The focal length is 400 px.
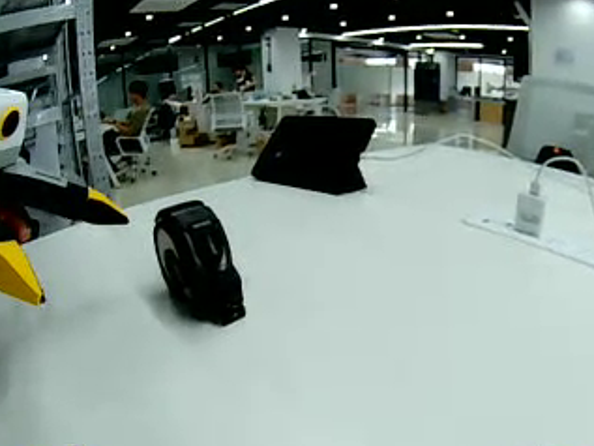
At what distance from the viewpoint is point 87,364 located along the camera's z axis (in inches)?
10.16

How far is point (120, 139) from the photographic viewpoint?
4.32 metres

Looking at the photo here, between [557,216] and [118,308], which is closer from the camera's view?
[118,308]

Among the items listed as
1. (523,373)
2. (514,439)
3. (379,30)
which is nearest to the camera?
(514,439)

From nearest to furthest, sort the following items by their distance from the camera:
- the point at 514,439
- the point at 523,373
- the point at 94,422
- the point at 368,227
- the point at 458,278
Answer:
the point at 514,439 < the point at 94,422 < the point at 523,373 < the point at 458,278 < the point at 368,227

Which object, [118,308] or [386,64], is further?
[386,64]

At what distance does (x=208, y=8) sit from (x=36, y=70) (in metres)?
4.44

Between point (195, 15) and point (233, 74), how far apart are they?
1.26 m

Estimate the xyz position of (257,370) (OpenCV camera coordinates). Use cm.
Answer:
(-2.7, 9.8, 25.1)

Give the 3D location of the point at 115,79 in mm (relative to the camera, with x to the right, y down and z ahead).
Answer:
(-2818, -2281, 5449)

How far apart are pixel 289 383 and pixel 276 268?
16.7 centimetres

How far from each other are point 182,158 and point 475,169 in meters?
4.47

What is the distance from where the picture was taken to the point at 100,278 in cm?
39.6

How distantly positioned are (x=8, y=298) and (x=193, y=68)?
598.4 centimetres

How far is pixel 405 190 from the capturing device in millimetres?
649

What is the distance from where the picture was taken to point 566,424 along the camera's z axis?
0.568ft

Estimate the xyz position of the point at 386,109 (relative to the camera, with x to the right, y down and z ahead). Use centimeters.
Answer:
(122.8, -159.1, 526.4)

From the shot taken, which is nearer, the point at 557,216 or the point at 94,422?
the point at 94,422

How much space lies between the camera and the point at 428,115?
521.9cm

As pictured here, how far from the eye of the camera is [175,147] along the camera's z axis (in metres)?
5.40

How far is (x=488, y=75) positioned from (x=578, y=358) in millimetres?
5992

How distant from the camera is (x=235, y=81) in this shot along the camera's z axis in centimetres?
568.4

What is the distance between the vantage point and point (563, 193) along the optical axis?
633mm
